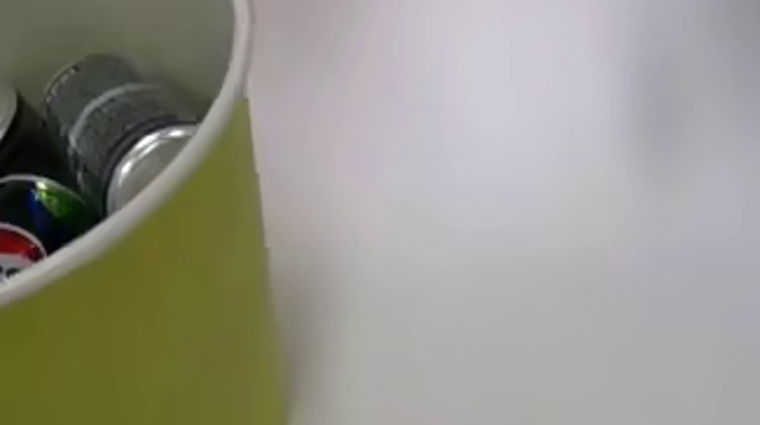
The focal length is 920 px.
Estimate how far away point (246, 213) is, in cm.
30.5
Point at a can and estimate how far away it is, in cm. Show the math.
Location: (111, 131)
Opposite edges: (69, 163), (151, 80)
Apparent size = √((151 - 69)² + (163 - 80)²) = 117 px
True size ≈ 4.4 cm
Distance from the camera = focal length × true size / apparent size = 920 × 4.4 / 117 = 34.6 cm
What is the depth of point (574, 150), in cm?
54.3
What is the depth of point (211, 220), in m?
0.28
